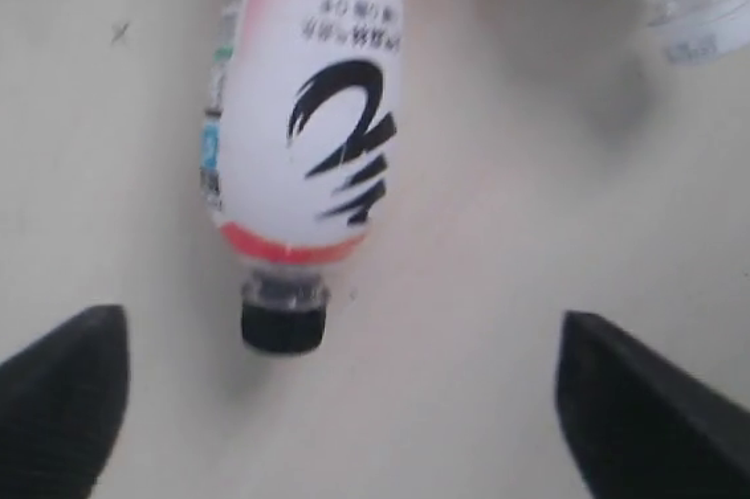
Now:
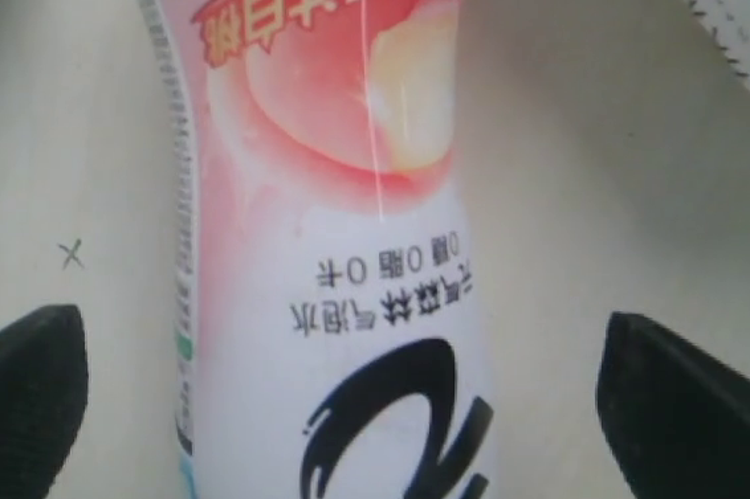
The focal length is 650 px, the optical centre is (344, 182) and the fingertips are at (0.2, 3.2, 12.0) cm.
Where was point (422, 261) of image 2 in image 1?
[377, 14]
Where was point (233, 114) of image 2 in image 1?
out of view
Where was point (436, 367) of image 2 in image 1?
[373, 78]
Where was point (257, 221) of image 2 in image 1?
out of view
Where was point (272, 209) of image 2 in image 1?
out of view
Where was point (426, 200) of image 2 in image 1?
out of view
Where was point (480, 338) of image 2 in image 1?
[399, 83]
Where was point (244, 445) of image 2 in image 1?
[260, 99]
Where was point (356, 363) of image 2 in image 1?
[332, 59]
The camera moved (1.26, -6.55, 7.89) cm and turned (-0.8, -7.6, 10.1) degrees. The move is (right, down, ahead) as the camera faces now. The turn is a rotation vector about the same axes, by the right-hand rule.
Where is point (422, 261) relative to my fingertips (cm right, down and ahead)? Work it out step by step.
Same point in image 1: (377, 14)
Lens distortion: small
With the camera's turn undone = (377, 14) rotated by (0.8, 7.6, -10.1) degrees = (433, -9)
Disparity in y = -9 - 261 = -270 px
Pixels from centre = -9 - 182 = -191 px
Depth = (focal length * move down - pixels from centre * move ahead) / disparity = (650 * (-6.55) - (-191) * 7.89) / (-270) = (-4257.5 - (-1506.99)) / (-270) = -2750.51 / (-270) = 10.2 cm
Right of the camera = (x - centre x) * depth / focal length = (422 - 344) * 10.2 / 650 = 1.2 cm
Down from the camera = (y - centre y) * depth / focal length = (261 - 182) * 10.2 / 650 = 1.2 cm
Offset = (right, down, depth) - fingertips = (1.2, 1.2, 10.2) - (0.2, 3.2, 12.0) = (1.0, -2.0, -1.8) cm
Between the fingers? no
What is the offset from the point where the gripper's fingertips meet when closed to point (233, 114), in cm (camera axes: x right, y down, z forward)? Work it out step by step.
Same point in image 1: out of view, so can't triangulate
Estimated depth: about 10.1 cm
Right of the camera = (x - centre x) * depth / focal length = (233 - 344) * 10.1 / 650 = -1.7 cm
Down from the camera = (y - centre y) * depth / focal length = (114 - 182) * 10.1 / 650 = -1.1 cm
Offset = (right, down, depth) - fingertips = (-1.7, -1.1, 10.1) - (0.2, 3.2, 12.0) = (-1.9, -4.3, -1.9) cm
Between the fingers? no
